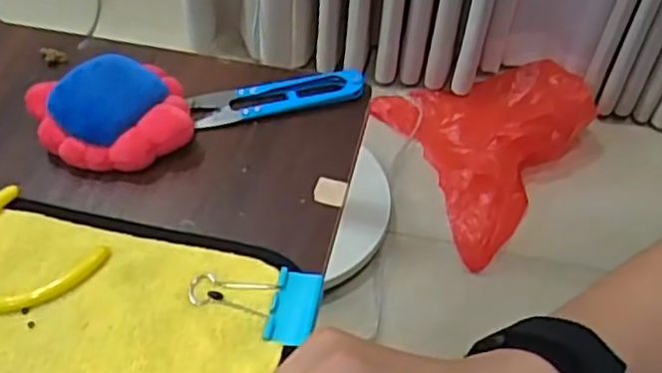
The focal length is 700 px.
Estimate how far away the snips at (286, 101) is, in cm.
43.5
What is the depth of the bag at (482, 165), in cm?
114.4
